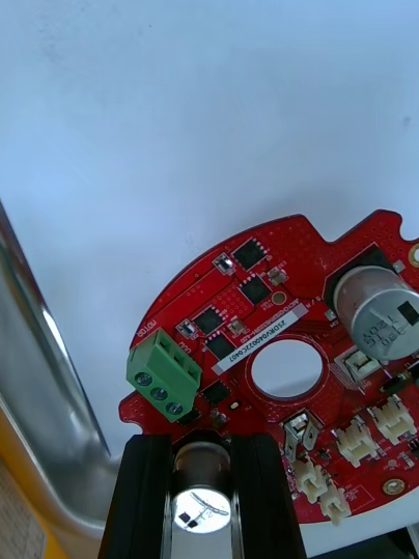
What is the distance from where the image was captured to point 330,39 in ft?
0.40

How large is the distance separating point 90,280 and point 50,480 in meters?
0.09

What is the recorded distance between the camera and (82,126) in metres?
0.12

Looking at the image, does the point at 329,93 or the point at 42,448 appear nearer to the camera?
the point at 329,93

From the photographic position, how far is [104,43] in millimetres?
112

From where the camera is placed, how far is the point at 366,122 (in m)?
0.14

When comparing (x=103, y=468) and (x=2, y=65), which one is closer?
(x=2, y=65)

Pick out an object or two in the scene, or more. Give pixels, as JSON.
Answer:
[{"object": "edge component", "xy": [200, 473]}]

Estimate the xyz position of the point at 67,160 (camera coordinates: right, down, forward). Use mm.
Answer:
(-44, -37, 125)

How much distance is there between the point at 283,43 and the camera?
0.12m

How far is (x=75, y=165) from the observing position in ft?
0.41

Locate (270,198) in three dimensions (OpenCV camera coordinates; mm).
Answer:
(21, -29, 143)

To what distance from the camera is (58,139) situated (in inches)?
4.79

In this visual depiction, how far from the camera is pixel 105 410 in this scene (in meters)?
0.17

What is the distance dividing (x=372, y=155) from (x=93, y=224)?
101mm

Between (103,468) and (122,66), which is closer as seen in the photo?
(122,66)
